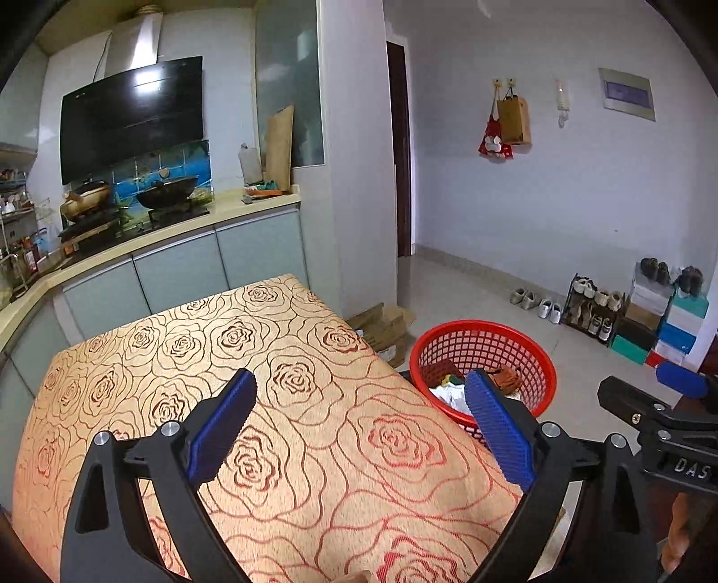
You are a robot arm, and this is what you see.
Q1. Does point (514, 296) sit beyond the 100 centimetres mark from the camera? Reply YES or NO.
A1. YES.

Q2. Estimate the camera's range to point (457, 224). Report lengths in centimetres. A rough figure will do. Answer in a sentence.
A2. The depth of point (457, 224) is 214 centimetres.

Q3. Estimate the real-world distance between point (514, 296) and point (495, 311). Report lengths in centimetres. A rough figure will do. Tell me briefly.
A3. Straight-line distance, point (514, 296) to point (495, 311): 20 centimetres.

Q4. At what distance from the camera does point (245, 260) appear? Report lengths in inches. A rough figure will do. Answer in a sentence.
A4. Point (245, 260) sits 42 inches from the camera.

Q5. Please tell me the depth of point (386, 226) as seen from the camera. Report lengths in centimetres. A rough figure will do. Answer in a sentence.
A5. From the lens, point (386, 226) is about 113 centimetres away.

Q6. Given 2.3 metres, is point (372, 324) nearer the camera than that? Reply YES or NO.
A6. YES.

